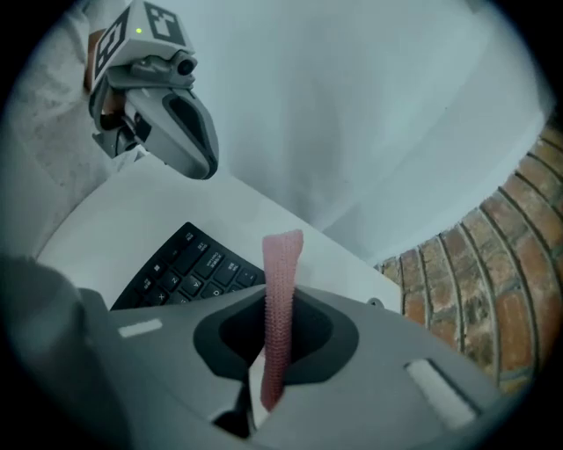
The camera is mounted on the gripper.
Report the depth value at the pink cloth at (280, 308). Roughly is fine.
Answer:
About 3 inches.
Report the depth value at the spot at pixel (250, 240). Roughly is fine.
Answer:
About 7 inches.
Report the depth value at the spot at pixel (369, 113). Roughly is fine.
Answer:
About 7 inches.
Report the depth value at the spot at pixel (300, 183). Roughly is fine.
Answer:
About 13 inches.
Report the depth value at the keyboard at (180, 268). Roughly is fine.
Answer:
About 4 inches.
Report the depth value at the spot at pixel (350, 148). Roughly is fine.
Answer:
About 9 inches.
